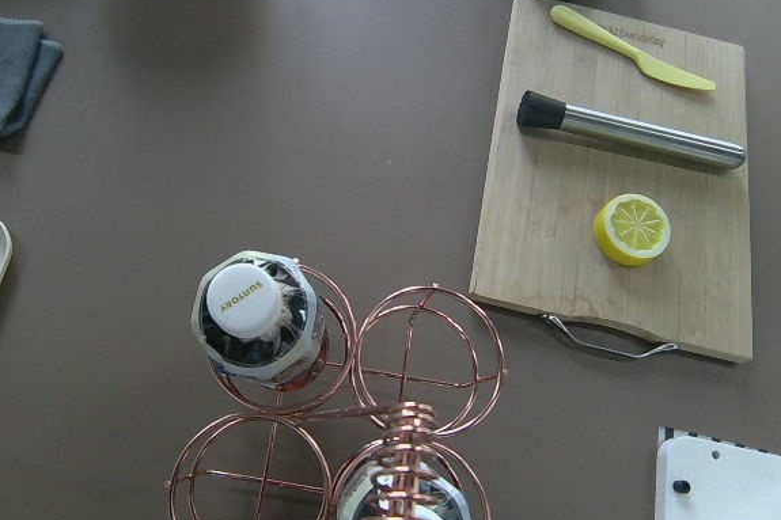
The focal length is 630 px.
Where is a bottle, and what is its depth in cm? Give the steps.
Location: (258, 310)
Endpoints: (250, 380), (273, 255)
Size in the image = sqrt((273 - 250)**2 + (380 - 255)**2) = 127 px
Physical size ~ 6.9 cm
Distance = focal length * physical size / size in the image = 630 * 6.9 / 127 = 34.2 cm
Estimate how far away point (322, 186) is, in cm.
55.3
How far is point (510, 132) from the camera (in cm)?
57.8
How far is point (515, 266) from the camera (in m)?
0.526
